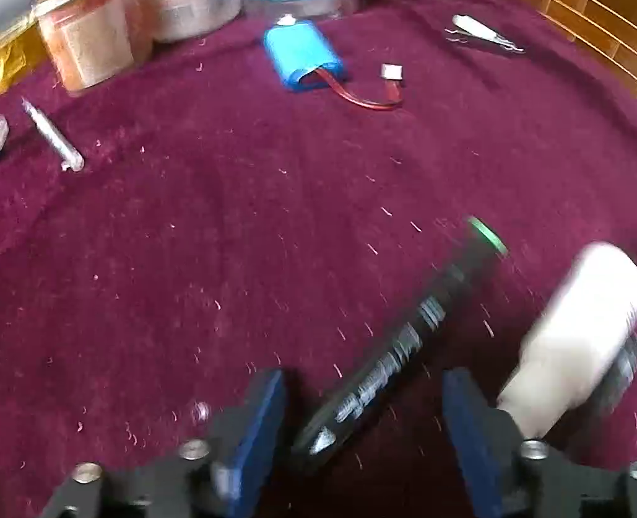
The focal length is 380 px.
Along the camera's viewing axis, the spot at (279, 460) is 4.4 inches out.
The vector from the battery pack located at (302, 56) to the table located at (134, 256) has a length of 5.7 inches.
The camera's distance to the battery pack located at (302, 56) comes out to 8.1 inches.
